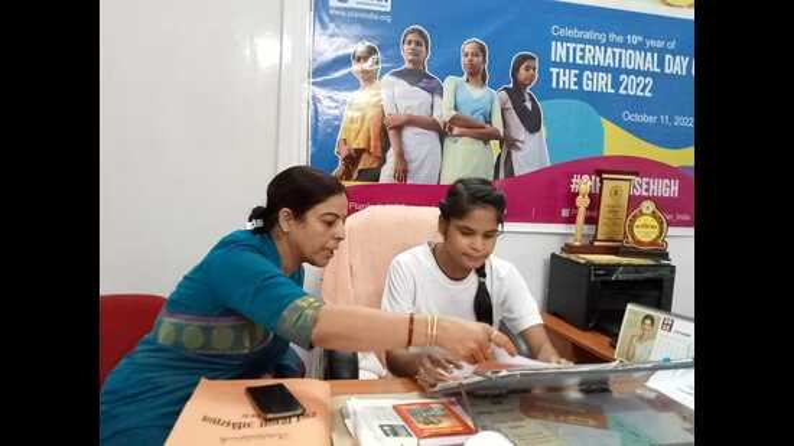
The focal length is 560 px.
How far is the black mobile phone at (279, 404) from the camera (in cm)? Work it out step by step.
Edge pixels: (245, 389), (305, 412)
True size parallel to the image plane ≈ 10.9 cm
Size in the image = √((305 - 245)² + (412 - 389)²) = 64 px
Distance = focal length × true size / size in the image = 560 × 10.9 / 64 = 95.4 cm
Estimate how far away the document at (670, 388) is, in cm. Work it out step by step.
Edge pixels: (645, 385), (694, 385)
True size parallel to the image plane ≈ 9.6 cm
Size in the image = 694 - 645 = 49 px
Distance = focal length × true size / size in the image = 560 × 9.6 / 49 = 109.7 cm
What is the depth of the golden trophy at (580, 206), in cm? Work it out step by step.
Edge pixels: (586, 175), (577, 245)
True size parallel to the image plane ≈ 30.7 cm
Size in the image = √((586 - 577)² + (245 - 175)²) = 71 px
Distance = focal length × true size / size in the image = 560 × 30.7 / 71 = 242.1 cm
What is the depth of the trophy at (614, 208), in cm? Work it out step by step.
Edge pixels: (618, 171), (611, 245)
True size parallel to the image plane ≈ 31.7 cm
Size in the image = √((618 - 611)² + (245 - 171)²) = 74 px
Distance = focal length × true size / size in the image = 560 × 31.7 / 74 = 239.9 cm
